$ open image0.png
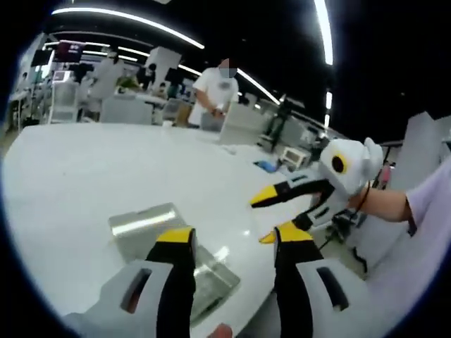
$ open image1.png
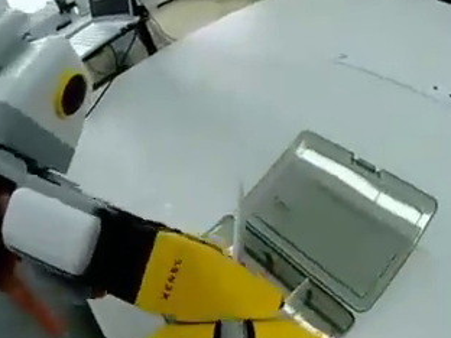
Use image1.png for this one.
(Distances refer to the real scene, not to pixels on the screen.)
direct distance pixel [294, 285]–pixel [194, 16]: 374.5 centimeters.
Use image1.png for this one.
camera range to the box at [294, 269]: 24.8 centimeters.
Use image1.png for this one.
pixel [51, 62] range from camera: 11.9 centimeters.
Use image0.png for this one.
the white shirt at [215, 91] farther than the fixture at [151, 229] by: 122.5 centimeters.
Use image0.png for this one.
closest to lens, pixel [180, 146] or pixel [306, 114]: Pixel [180, 146].
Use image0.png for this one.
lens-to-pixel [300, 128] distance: 509.5 centimeters.
